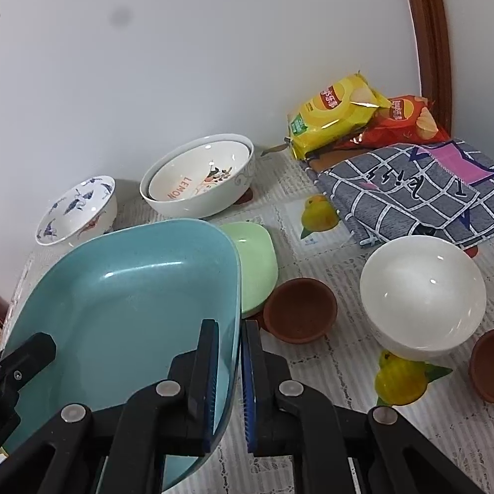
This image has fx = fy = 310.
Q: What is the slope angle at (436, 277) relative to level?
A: 63°
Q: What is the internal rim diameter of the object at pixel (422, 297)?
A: 4.4 inches
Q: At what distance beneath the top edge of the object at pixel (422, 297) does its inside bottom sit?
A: 2.0 inches
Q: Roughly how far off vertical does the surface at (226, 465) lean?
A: 90°
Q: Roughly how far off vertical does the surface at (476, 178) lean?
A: 82°
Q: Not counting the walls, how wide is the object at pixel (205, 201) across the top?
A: 7.3 inches
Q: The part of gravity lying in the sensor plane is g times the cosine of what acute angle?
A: 44°
